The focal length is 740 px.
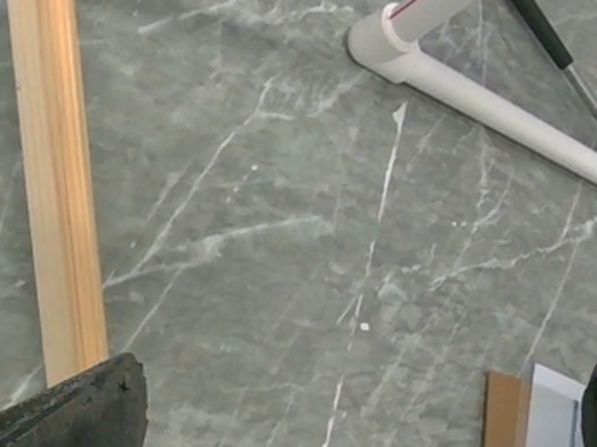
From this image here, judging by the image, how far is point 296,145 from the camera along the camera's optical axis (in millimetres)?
500

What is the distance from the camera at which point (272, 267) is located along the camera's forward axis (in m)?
0.47

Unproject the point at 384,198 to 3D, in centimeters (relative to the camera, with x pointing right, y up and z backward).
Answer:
(6.3, 1.7, -53.2)

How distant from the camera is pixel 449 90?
0.56 metres

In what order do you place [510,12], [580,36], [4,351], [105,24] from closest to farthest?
[4,351], [105,24], [510,12], [580,36]

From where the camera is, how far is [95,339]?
37.8 cm

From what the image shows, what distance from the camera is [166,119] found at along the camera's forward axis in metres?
0.45

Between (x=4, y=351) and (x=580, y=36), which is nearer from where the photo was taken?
(x=4, y=351)

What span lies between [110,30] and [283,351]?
8.33 inches

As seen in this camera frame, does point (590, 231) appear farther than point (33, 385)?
Yes

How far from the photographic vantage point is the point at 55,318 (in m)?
0.37

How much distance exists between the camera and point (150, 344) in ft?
1.37

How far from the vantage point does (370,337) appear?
500 mm

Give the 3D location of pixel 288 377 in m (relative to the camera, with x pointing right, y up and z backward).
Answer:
(-0.005, -0.096, -0.460)

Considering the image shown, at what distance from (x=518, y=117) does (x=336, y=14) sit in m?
0.17

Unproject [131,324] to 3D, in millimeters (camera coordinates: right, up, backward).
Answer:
(-89, -55, -415)

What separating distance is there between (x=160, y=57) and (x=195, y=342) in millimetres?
169

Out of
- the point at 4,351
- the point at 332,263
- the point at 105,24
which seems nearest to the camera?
the point at 4,351

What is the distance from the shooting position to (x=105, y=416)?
0.424ft

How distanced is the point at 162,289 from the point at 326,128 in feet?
0.54

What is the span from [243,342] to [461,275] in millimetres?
195

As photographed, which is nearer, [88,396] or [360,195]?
[88,396]

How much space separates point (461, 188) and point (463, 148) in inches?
1.33
